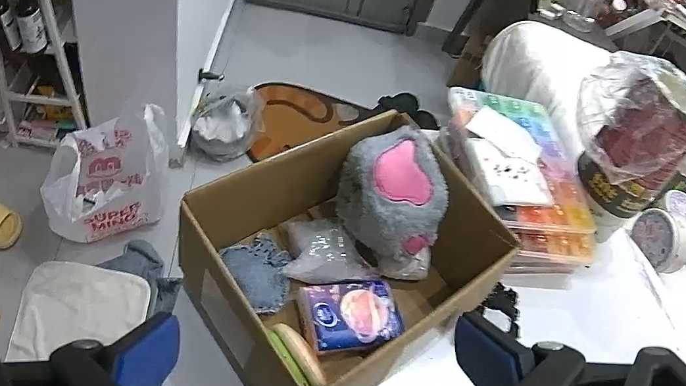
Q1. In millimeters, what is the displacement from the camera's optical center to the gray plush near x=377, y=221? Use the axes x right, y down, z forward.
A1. [42, 13, 345]

